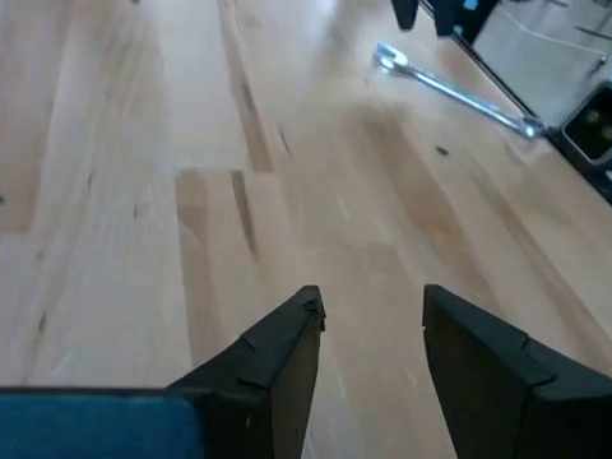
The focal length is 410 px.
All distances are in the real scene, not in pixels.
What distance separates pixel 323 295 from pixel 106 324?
0.069 m

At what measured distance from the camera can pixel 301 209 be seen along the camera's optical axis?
177 mm

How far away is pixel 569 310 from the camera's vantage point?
181 millimetres

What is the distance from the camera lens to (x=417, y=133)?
25.2cm

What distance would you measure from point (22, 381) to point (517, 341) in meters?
0.115

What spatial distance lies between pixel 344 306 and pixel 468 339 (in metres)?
0.077

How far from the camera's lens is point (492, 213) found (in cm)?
21.6

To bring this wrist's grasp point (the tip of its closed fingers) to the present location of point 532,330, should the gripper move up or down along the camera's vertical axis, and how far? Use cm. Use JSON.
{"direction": "down", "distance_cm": 2.3}

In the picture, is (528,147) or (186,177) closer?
(186,177)

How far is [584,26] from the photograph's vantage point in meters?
3.380

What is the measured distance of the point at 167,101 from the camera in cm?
20.2

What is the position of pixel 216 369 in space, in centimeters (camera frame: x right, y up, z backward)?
(-1.4, -2.1, -6.4)

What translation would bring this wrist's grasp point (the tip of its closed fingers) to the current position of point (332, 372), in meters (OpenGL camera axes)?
(-0.011, -0.025, -0.022)

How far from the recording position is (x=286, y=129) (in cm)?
21.5

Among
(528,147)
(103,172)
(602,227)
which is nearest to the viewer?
(103,172)

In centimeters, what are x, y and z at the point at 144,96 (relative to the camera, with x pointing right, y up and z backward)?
(-7.5, 6.2, -19.9)

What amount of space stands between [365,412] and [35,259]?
0.361 ft

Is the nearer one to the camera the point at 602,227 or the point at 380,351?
the point at 380,351

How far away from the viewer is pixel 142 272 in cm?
13.7

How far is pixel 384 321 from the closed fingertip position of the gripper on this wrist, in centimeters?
4.4

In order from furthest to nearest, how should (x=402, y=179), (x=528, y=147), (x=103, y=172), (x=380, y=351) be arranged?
(x=528, y=147) > (x=402, y=179) > (x=103, y=172) > (x=380, y=351)

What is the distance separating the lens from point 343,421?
4.75 inches

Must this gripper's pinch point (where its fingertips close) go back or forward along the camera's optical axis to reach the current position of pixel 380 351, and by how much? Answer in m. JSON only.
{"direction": "forward", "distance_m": 0.032}

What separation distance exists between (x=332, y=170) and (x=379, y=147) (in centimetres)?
4.2

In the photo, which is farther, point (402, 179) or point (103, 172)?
point (402, 179)

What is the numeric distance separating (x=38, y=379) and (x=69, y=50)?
16.4cm

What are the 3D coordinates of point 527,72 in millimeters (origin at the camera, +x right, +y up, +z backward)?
(1474, 1050, -2629)
